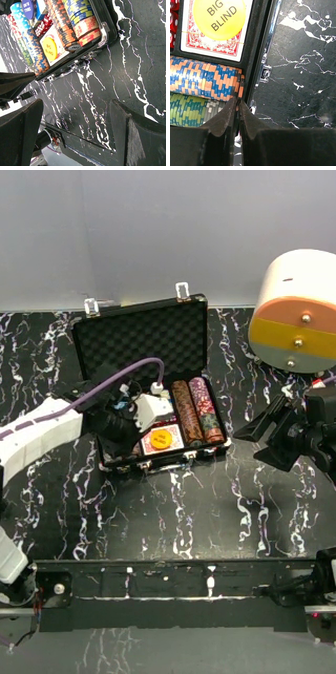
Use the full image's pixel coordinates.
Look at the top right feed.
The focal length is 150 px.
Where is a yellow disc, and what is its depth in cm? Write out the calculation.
Position in the image: (219, 14)
Edges: (194, 20), (245, 20)
Size in pixels = 245 − 194 = 51 px
Real size ≈ 4.7 cm
Depth = focal length × real size ÷ size in pixels = 150 × 4.7 ÷ 51 = 13.8 cm
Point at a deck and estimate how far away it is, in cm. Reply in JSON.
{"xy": [198, 43], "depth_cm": 15.6}
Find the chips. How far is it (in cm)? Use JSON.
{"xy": [181, 74], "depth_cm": 14.7}
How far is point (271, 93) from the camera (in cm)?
21.1
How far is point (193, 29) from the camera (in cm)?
15.1
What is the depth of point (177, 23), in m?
0.15
